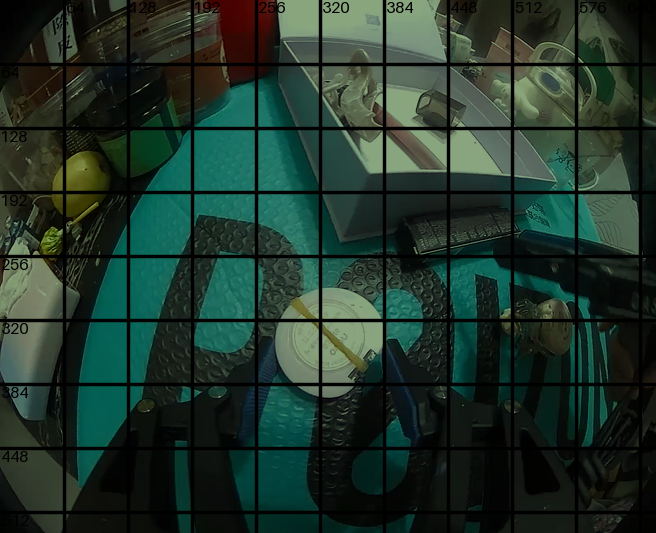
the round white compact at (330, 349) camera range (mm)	115
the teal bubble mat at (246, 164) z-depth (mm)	168
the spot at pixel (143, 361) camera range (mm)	110
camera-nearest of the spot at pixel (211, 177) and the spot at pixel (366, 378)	spot at pixel (366, 378)
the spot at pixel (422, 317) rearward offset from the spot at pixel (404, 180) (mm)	32
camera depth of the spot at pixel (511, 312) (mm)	139
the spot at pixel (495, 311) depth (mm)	154
